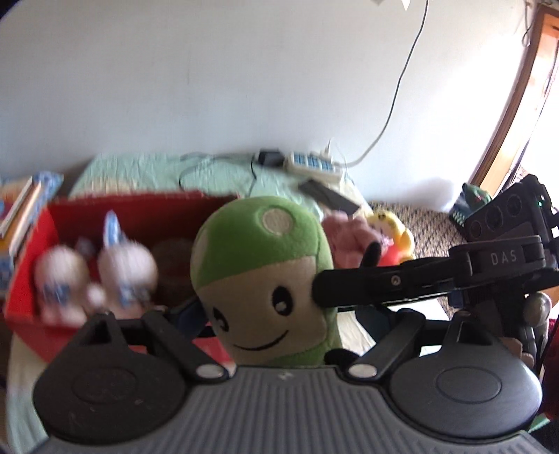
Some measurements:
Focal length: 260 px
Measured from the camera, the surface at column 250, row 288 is 0.106 m away.
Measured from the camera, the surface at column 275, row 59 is 0.568 m away.
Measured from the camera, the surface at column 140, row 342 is 0.083 m away.
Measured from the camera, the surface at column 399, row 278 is 0.097 m away.
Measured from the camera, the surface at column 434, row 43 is 0.606 m away.
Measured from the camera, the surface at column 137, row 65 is 0.459 m away.
